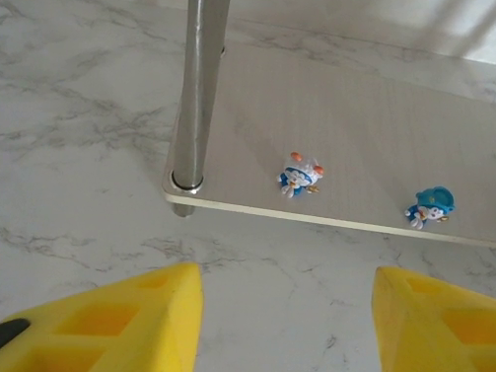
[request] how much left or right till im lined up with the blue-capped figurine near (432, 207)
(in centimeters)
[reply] 13.0 centimeters right.
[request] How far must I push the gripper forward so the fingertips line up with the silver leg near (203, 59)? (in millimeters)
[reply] 138 millimeters.
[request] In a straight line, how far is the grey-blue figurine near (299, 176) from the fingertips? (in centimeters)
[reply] 23.6 centimeters.
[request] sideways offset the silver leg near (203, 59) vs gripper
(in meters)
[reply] 0.047 meters left.
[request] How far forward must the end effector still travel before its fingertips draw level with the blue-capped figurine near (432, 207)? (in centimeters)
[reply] 22.2 centimeters.
